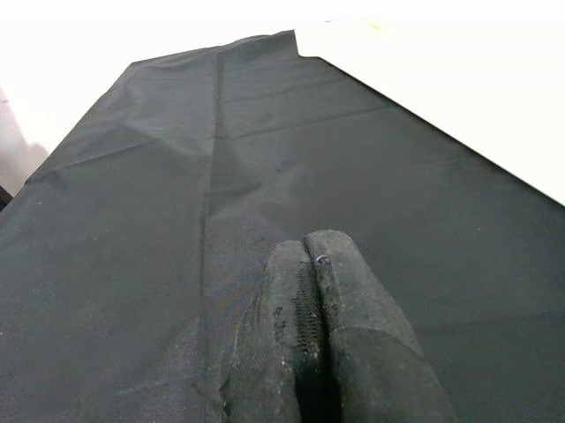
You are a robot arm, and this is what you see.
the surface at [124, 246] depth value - 27 cm
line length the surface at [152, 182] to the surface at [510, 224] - 28 cm
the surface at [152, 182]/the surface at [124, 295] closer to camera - the surface at [124, 295]
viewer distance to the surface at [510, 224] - 22 cm
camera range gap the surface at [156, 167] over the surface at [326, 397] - 28 cm
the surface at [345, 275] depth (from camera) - 7 cm
